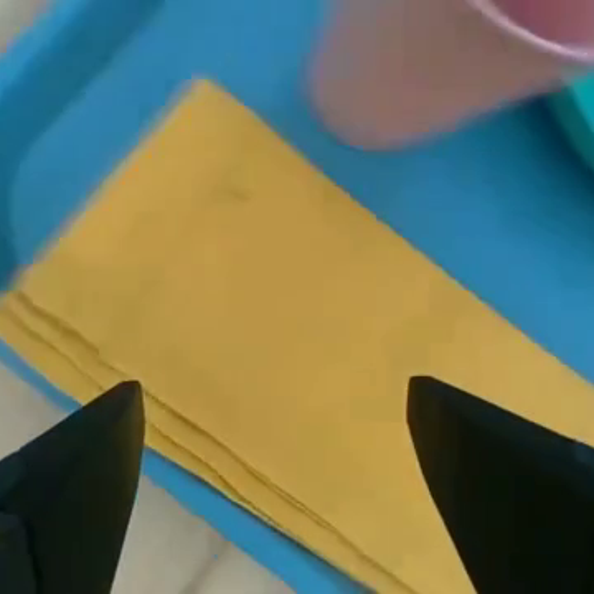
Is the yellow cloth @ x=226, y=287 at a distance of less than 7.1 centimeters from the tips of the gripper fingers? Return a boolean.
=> false
